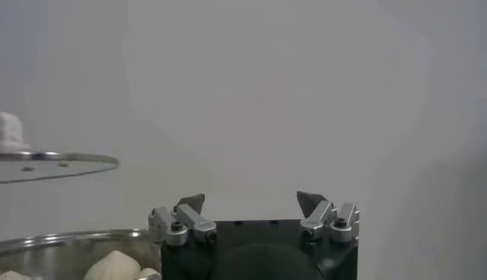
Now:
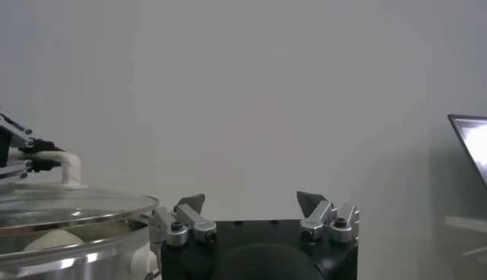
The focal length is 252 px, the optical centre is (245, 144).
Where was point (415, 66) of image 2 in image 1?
[461, 66]
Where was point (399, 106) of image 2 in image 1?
[447, 110]
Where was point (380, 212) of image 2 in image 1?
[435, 224]
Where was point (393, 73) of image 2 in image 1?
[437, 75]
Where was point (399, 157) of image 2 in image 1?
[452, 164]
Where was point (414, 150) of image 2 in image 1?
[468, 155]
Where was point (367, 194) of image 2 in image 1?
[419, 204]
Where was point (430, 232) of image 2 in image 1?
out of view
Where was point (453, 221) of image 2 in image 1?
out of view
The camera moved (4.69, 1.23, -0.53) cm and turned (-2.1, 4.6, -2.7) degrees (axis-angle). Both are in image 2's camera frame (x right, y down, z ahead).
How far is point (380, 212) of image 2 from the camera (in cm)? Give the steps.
Match in image 1: (435, 224)
Lens distortion: small
Without the rotation = (435, 224) rotated by (2.1, -4.6, 2.7) degrees = (400, 218)
Shift in x = 400 − 380 = 20 px
Pixels from centre = 400 − 245 = 155 px
Depth = (focal length × move right − pixels from centre × move ahead) ÷ shift = (252 × 4.69 − 155 × (-0.53)) ÷ 20 = (1181.88 − (-82.15)) ÷ 20 = 1264.03 ÷ 20 = 63.2 cm
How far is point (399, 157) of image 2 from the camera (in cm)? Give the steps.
Match in image 1: (452, 164)
Lens distortion: small
Without the rotation = (452, 164) rotated by (2.1, -4.6, 2.7) degrees = (419, 162)
Shift in x = 419 − 399 = 20 px
Pixels from centre = 419 − 245 = 174 px
Depth = (focal length × move right − pixels from centre × move ahead) ÷ shift = (252 × 4.69 − 174 × (-0.53)) ÷ 20 = (1181.88 − (-92.22)) ÷ 20 = 1274.1 ÷ 20 = 63.7 cm
